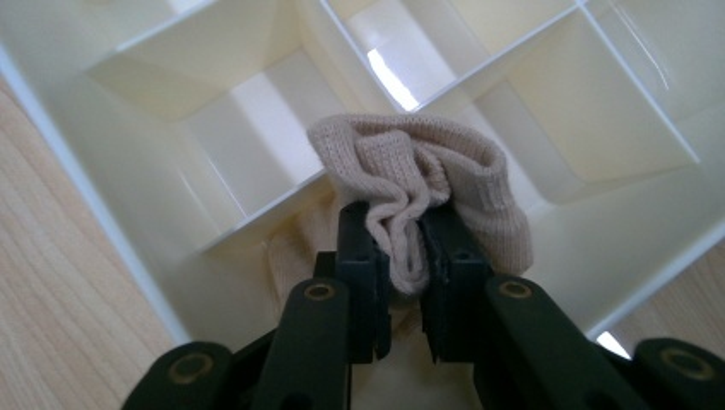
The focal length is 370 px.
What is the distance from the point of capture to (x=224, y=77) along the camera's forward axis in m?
0.14

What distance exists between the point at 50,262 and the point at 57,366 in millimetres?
38

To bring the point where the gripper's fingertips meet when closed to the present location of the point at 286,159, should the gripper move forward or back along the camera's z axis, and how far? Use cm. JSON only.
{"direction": "forward", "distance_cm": 3.3}

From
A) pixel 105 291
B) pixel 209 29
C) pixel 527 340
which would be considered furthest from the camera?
pixel 105 291

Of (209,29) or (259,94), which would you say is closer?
(209,29)

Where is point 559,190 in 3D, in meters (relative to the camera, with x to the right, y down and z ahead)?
(0.080, -0.006, 0.150)

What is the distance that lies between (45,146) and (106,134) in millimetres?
79

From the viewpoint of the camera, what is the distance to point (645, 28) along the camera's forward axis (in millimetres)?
153

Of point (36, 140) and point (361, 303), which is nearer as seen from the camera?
point (361, 303)

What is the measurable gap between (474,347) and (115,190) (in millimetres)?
80

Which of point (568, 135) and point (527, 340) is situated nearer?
point (527, 340)

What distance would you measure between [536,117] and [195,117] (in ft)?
0.45

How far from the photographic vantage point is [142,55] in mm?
107

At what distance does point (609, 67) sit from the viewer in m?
0.11

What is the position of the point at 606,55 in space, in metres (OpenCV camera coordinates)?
(0.073, -0.045, 0.110)

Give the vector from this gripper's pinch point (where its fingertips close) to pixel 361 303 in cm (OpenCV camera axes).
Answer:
(-0.9, 1.3, -3.9)

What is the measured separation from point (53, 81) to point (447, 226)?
0.302ft

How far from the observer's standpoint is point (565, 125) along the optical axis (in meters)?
0.14

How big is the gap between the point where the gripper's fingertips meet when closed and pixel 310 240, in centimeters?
2.8

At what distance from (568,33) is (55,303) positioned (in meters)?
0.20

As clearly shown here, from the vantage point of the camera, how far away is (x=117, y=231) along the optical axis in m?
0.07

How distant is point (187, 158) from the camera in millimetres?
141

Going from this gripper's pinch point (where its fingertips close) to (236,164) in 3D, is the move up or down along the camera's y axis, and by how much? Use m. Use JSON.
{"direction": "up", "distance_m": 0.022}

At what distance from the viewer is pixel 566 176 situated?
0.15 metres

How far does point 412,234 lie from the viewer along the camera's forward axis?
84mm

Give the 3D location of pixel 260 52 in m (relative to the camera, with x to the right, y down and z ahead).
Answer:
(-0.037, -0.057, 0.137)

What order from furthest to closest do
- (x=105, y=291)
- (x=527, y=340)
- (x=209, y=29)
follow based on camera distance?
(x=105, y=291), (x=209, y=29), (x=527, y=340)
